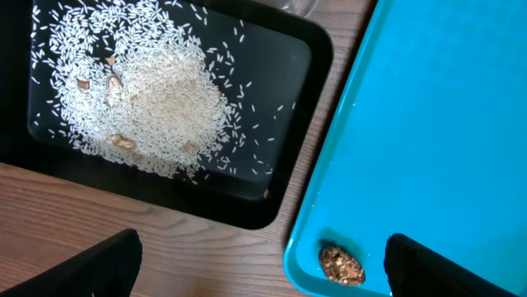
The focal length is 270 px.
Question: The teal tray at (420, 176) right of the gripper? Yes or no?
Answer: Yes

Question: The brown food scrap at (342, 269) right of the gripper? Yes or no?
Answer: Yes

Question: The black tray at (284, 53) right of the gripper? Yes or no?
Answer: Yes

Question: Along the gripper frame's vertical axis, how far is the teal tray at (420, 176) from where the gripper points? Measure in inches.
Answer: 2.9 inches down

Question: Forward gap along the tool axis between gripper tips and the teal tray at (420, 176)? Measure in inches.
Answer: ~6.4 inches

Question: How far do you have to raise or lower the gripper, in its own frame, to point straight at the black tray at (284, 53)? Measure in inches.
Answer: 1.7 inches up

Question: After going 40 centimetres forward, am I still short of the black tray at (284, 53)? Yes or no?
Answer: No

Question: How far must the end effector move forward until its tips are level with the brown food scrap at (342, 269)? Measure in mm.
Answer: ~122 millimetres

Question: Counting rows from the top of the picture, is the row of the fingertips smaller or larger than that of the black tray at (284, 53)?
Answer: Larger

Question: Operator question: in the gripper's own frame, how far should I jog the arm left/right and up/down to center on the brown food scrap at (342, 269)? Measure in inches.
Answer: 3.2 inches right / 6.3 inches down

